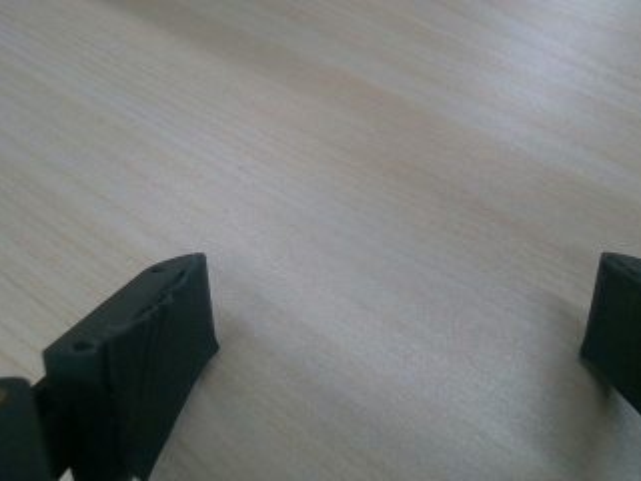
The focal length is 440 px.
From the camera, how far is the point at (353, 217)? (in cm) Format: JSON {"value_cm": 11.8}
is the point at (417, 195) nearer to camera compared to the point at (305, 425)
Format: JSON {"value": false}
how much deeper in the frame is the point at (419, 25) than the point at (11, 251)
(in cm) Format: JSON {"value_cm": 2.9}
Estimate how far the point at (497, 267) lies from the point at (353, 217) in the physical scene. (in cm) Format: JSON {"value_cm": 4.0}
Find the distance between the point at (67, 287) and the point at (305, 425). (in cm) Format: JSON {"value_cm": 7.0}
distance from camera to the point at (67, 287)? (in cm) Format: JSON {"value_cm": 11.6}
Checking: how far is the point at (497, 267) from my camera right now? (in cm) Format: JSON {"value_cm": 10.8}
